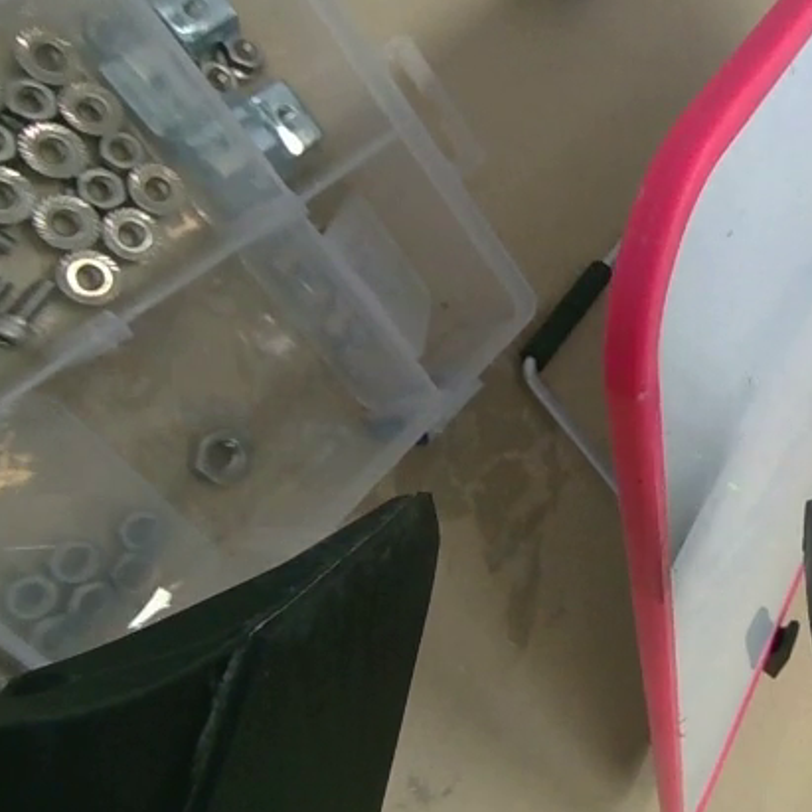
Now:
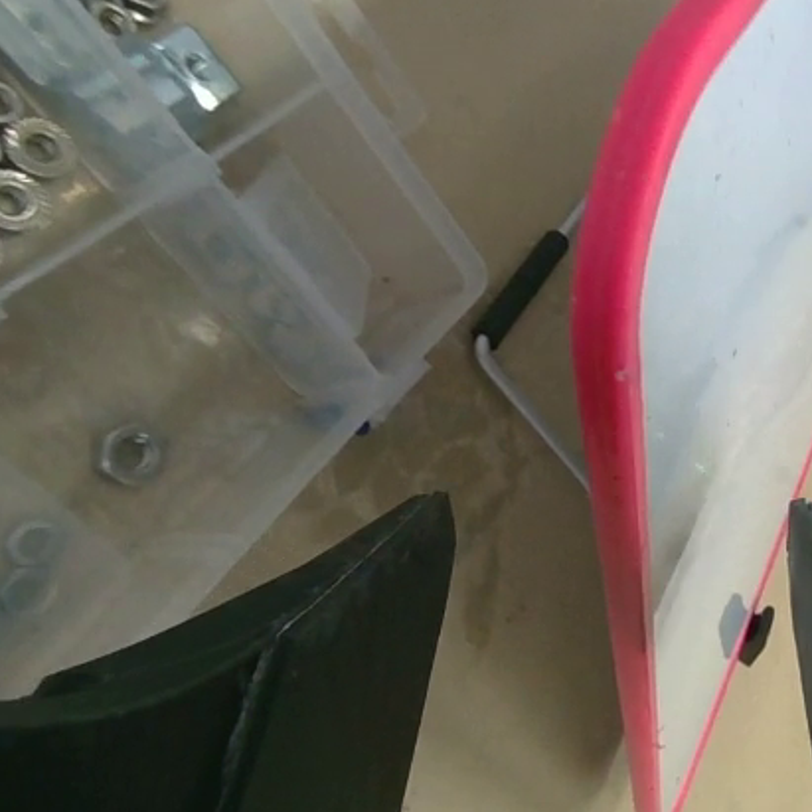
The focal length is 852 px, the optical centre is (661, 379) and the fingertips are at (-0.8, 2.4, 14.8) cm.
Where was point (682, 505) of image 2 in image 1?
[701, 511]
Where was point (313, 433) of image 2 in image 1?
[376, 443]
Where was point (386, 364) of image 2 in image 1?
[444, 382]
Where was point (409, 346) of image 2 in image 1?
[465, 366]
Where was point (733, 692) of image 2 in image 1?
[759, 700]
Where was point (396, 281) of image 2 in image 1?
[453, 307]
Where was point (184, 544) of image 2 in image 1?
[264, 537]
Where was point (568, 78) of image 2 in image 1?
[614, 120]
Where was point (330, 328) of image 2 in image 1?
[396, 349]
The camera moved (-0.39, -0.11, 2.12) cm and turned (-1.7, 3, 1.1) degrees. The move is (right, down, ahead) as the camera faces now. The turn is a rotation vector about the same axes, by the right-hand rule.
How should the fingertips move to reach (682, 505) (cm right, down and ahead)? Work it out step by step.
Match in image 1: (701, 511)
Lens distortion: small
With the camera's turn undone = (701, 511) rotated by (1.7, -3, -1.1) degrees = (659, 485)
Parallax in x = 659 − 682 = -23 px
Pixels from centre = 659 − 661 = -2 px
Depth = (focal length × move right − pixels from centre × move ahead) / parallax = (852 × (-0.39) − (-2) × 2.12) / (-23) = (-332.28 − (-4.24)) / (-23) = -328.04 / (-23) = 14.3 cm
Right of the camera = (x − centre x) × depth / focal length = (682 − 661) × 14.3 / 852 = 0.4 cm
Down from the camera = (y − centre y) × depth / focal length = (505 − 379) × 14.3 / 852 = 2.1 cm
Offset = (right, down, depth) − fingertips = (0.4, 2.1, 14.3) − (-0.8, 2.4, 14.8) = (1.2, -0.3, -0.5) cm
Between the fingers? yes
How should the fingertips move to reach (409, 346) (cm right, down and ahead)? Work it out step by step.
Match in image 1: (465, 366)
Lens distortion: small
With the camera's turn undone = (465, 366) rotated by (1.7, -3, -1.1) degrees = (417, 345)
Parallax in x = 417 − 409 = 8 px, too small to triangulate
Estimated depth ≈ 22.3 cm
Right of the camera = (x − centre x) × depth / focal length = (409 − 661) × 22.3 / 852 = -6.6 cm
Down from the camera = (y − centre y) × depth / focal length = (346 − 379) × 22.3 / 852 = -0.9 cm
Offset = (right, down, depth) − fingertips = (-6.6, -0.9, 22.3) − (-0.8, 2.4, 14.8) = (-5.8, -3.3, 7.5) cm
Between the fingers? no
